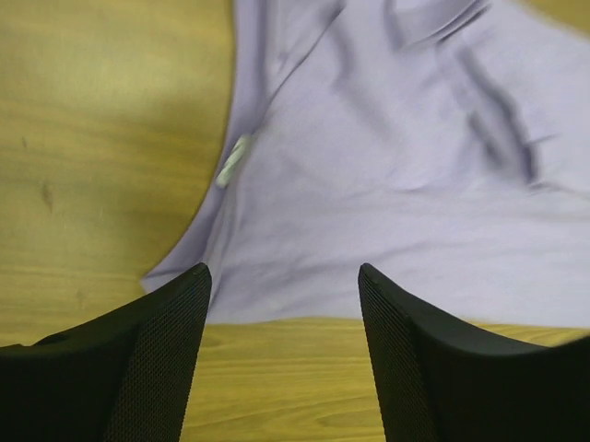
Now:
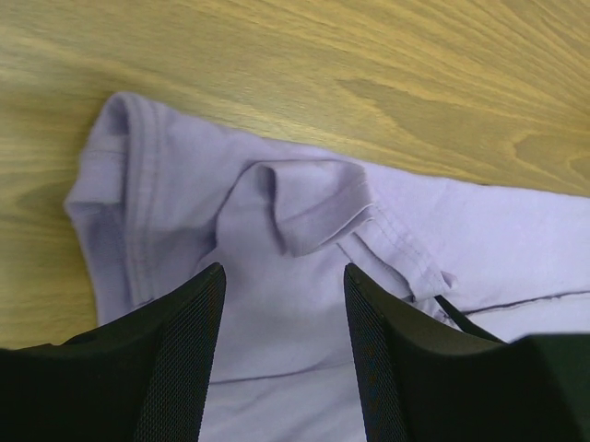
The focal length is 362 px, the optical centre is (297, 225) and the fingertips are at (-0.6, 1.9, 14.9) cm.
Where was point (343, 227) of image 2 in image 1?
[454, 20]
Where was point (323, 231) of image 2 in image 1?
[433, 21]
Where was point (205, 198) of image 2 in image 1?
out of view
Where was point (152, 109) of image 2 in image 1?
out of view
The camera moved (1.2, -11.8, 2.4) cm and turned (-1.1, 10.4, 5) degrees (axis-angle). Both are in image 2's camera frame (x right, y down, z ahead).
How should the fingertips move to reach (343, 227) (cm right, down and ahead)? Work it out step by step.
In image 1: (454, 20)
Lens distortion: small
Corrected for the turn = (454, 20) rotated by (1.1, -10.4, -5) degrees = (365, 13)
Shift in y = 13 - 227 = -214 px
Pixels from centre = 13 - 225 = -212 px
Depth = (focal length × move down - pixels from centre × move ahead) / shift = (362 × (-11.8) - (-212) × 2.4) / (-214) = (-4271.6 - (-508.8)) / (-214) = -3762.8 / (-214) = 17.6 cm
Right of the camera = (x - centre x) × depth / focal length = (343 - 297) × 17.6 / 362 = 2.2 cm
Down from the camera = (y - centre y) × depth / focal length = (227 - 225) × 17.6 / 362 = 0.1 cm
Offset = (right, down, depth) - fingertips = (2.2, 0.1, 17.6) - (-0.6, 1.9, 14.9) = (2.8, -1.8, 2.7) cm
Would closing now pinch that exact spot? no
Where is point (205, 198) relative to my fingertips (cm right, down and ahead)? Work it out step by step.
In image 1: out of view, so can't triangulate
Estimated depth ≈ 16.2 cm
Right of the camera = (x - centre x) × depth / focal length = (205 - 297) × 16.2 / 362 = -4.1 cm
Down from the camera = (y - centre y) × depth / focal length = (198 - 225) × 16.2 / 362 = -1.2 cm
Offset = (right, down, depth) - fingertips = (-4.1, -1.2, 16.2) - (-0.6, 1.9, 14.9) = (-3.5, -3.1, 1.3) cm
Would closing now pinch that exact spot? no
